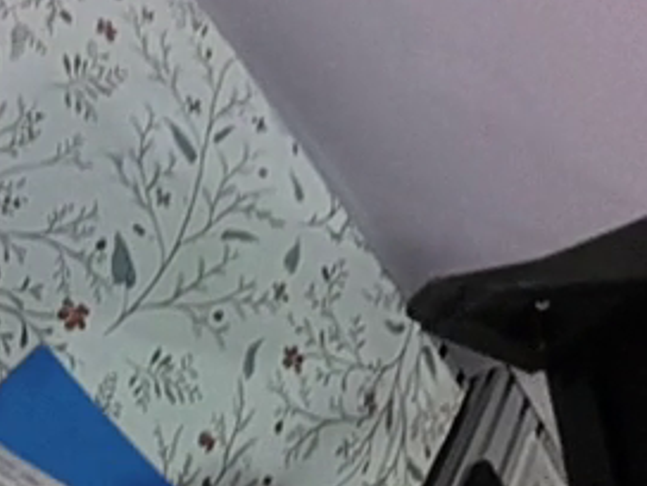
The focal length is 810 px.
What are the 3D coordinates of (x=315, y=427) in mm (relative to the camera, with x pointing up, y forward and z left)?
(-118, 513, 5)

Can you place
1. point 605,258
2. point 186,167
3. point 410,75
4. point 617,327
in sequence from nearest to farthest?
point 605,258 < point 617,327 < point 186,167 < point 410,75

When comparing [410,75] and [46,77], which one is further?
[410,75]

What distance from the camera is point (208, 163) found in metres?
0.54

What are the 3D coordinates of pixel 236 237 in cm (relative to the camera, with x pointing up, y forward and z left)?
(0.4, 52.8, 5.7)

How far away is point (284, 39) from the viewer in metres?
0.65

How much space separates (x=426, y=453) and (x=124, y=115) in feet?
1.07

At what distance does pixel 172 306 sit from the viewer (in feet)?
1.53

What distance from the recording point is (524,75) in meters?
0.60

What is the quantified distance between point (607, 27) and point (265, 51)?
26.3cm

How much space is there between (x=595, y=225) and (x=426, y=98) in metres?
0.17

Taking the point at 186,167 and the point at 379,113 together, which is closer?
the point at 186,167

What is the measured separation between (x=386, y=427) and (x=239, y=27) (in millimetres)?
329

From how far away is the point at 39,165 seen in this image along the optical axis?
0.43 m

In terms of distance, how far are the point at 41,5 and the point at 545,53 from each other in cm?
35.7

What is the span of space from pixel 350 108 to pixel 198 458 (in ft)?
1.10

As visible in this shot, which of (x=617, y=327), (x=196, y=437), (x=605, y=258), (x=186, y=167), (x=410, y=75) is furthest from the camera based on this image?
(x=410, y=75)

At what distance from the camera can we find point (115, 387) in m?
0.41

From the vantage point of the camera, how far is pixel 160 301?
459mm

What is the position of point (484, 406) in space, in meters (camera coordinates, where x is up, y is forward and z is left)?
(-0.137, 0.677, -0.139)

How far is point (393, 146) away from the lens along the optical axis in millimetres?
669

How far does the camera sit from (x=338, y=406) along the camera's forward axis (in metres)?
0.54

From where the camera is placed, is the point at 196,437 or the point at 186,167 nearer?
the point at 196,437
